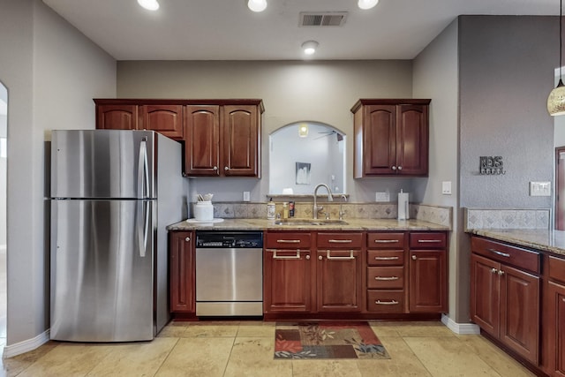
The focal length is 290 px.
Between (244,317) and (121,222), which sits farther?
(244,317)

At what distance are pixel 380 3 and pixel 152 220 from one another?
2.61 metres

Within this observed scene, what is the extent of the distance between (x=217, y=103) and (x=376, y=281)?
7.81ft

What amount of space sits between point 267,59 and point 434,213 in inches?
98.4

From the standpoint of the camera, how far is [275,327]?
104 inches

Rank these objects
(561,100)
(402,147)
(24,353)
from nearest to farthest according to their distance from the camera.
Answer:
(561,100) < (24,353) < (402,147)

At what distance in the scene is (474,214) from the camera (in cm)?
246

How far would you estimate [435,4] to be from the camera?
7.81 feet

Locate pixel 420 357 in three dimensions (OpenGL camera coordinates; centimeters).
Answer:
(105, -128, -217)

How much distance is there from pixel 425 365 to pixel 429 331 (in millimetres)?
566

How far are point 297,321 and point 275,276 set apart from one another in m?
0.49

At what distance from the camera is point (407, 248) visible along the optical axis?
2.68 m

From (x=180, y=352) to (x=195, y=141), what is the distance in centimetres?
195

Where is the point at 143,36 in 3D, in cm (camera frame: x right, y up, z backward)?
(-139, 152, -288)

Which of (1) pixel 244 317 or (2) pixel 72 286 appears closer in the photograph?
(2) pixel 72 286

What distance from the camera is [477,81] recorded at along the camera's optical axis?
2.50m

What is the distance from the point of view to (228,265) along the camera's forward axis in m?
2.68

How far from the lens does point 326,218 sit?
3355 mm

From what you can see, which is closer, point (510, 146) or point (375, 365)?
point (375, 365)

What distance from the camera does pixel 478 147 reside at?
8.20 ft

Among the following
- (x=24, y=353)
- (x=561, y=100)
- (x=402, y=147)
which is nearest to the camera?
(x=561, y=100)

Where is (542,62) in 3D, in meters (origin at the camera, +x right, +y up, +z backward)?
(2.25, 1.09, -2.48)

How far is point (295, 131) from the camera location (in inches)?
137
